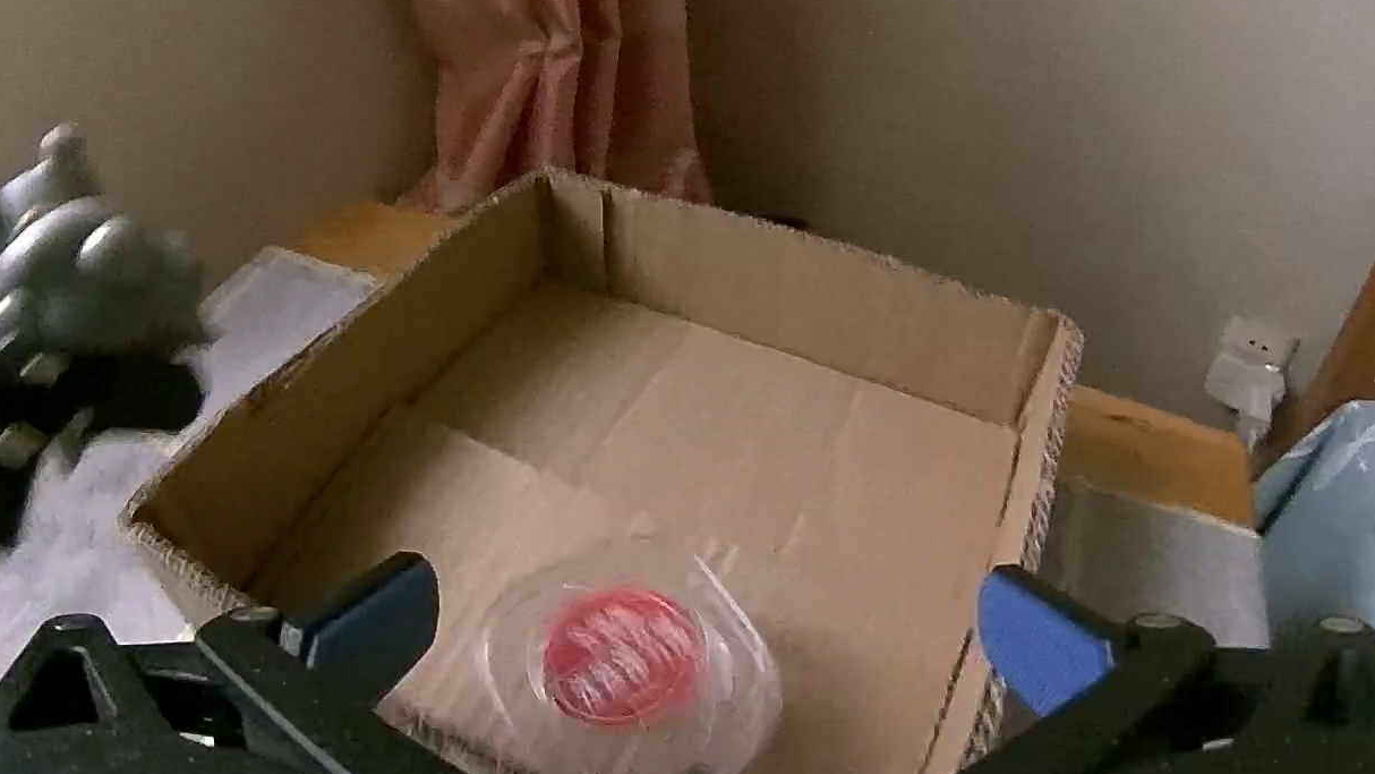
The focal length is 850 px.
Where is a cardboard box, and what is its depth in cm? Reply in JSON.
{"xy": [598, 363], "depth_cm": 37.5}
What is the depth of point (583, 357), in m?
0.377
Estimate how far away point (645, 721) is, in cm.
20.9
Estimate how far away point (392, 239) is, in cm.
46.2
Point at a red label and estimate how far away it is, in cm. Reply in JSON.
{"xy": [623, 654], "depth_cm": 22.2}
